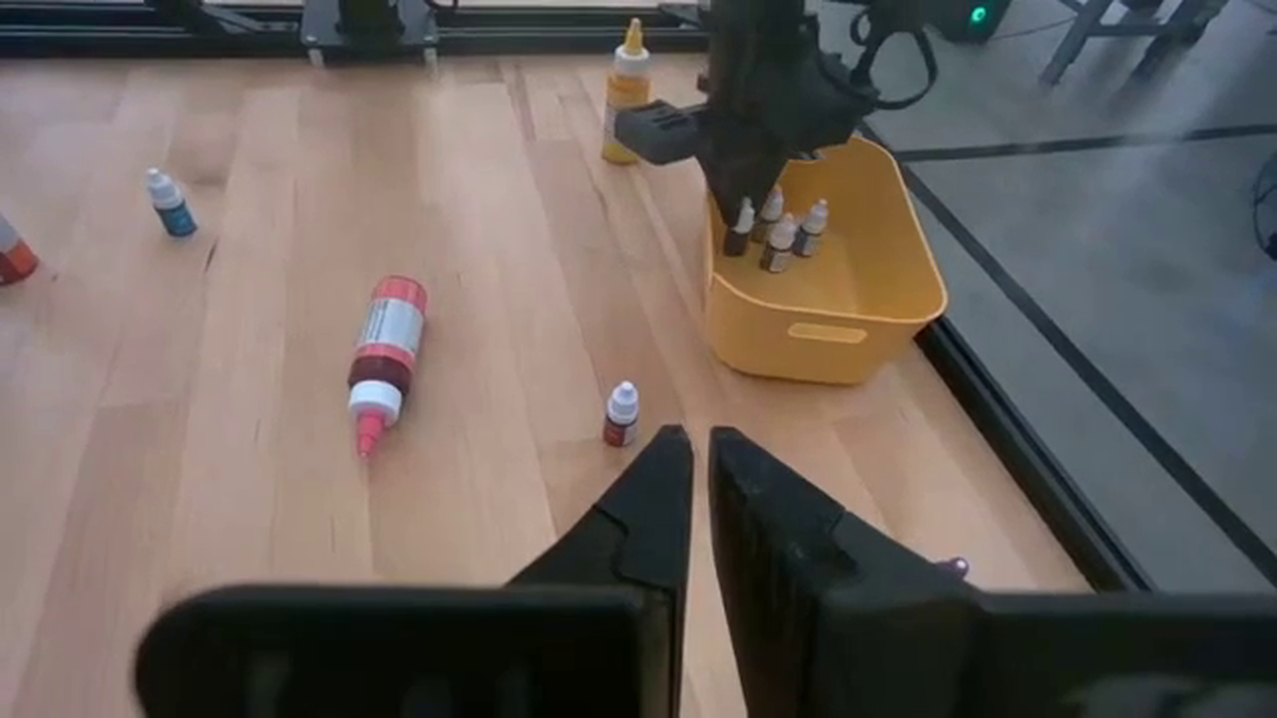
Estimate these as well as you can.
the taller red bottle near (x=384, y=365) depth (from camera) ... 37 centimeters.
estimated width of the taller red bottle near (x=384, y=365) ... 3 centimeters.
